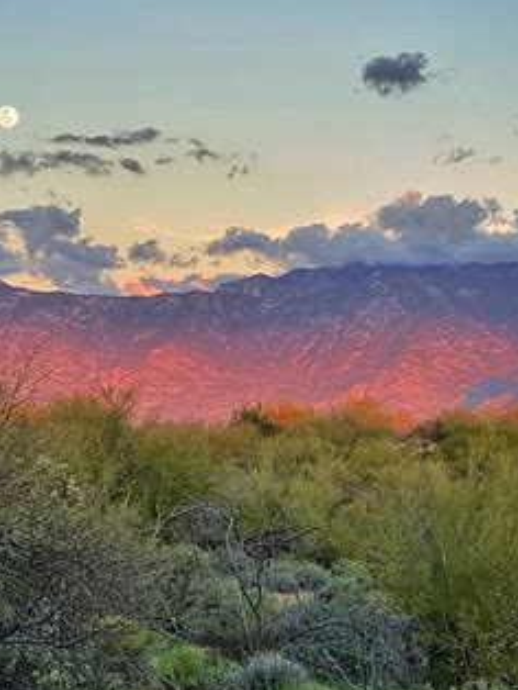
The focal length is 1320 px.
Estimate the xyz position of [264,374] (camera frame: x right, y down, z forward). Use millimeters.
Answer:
(189, 1057, 46764)

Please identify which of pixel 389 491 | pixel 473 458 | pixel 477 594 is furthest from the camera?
pixel 473 458

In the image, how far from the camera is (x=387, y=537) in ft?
48.2

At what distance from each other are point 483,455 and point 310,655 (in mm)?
16103

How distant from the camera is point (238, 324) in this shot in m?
69.3

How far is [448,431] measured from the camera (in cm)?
3214

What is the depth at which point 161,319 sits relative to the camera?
2409 inches

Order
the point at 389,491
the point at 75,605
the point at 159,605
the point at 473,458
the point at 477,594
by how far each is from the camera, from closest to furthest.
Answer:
1. the point at 75,605
2. the point at 159,605
3. the point at 477,594
4. the point at 389,491
5. the point at 473,458

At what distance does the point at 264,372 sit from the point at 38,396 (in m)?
37.0

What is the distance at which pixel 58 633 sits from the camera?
7.76m

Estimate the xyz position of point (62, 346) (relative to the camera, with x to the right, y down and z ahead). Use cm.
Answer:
(-233, 1, 1556)

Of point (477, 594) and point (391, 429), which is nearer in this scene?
point (477, 594)

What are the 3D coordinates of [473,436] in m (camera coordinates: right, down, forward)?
(4.85, 2.08, 30.15)

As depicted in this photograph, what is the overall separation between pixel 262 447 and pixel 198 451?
5438mm

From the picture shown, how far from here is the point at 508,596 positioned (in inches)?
437

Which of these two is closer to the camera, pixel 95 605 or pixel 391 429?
pixel 95 605

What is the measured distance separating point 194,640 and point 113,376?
11663 mm

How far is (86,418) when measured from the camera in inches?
879

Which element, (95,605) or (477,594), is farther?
(477,594)

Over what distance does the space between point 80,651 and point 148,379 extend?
17.0 m

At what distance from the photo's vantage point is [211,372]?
43906 mm

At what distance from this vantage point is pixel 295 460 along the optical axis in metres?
27.6

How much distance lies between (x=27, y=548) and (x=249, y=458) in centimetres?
2000
